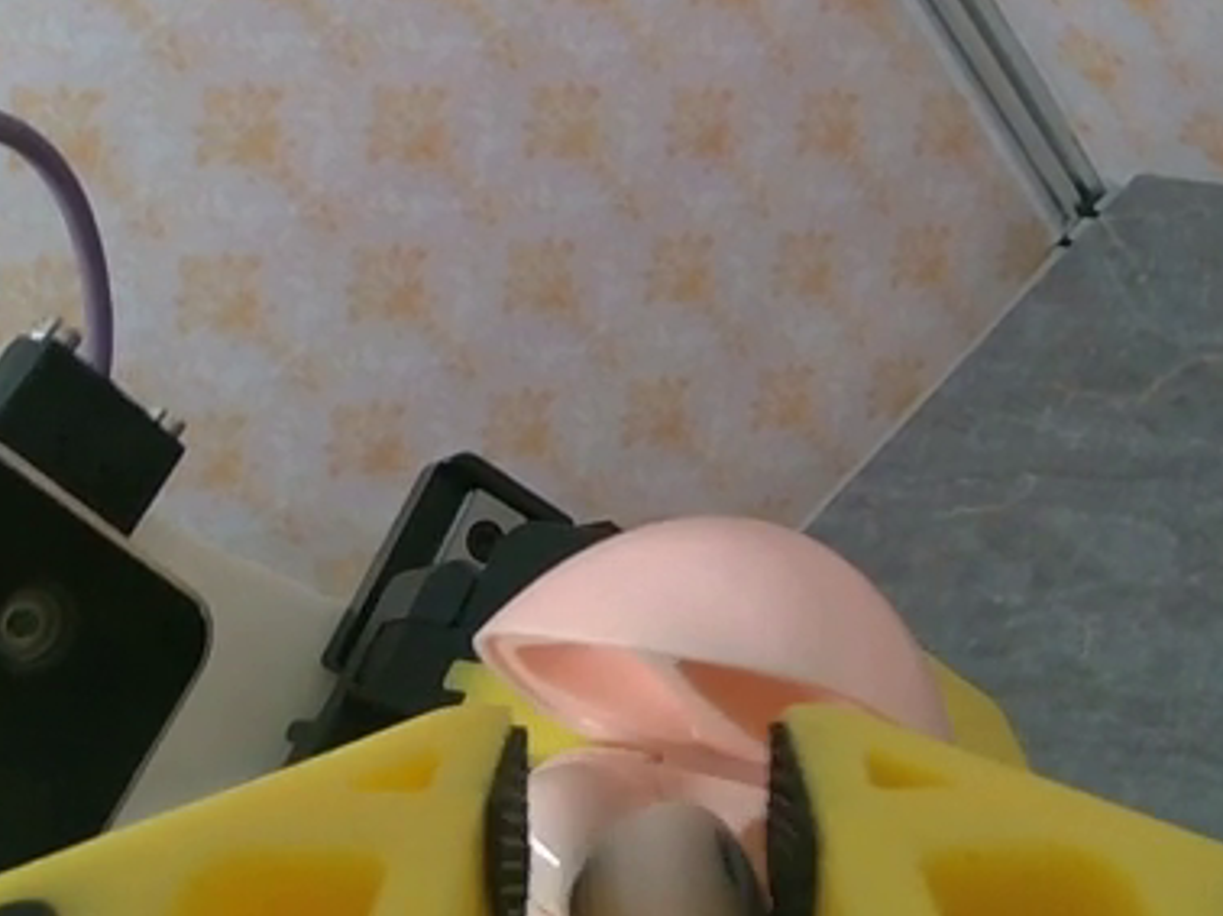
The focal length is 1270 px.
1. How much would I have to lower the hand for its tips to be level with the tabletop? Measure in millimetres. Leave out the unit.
419
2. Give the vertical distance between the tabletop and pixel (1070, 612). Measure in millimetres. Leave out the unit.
0
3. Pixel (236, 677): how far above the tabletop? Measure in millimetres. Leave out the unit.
414
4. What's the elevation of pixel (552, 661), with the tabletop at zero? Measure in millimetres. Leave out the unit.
417
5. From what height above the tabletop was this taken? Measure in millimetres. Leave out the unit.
481
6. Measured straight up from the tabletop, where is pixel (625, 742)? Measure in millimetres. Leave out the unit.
410
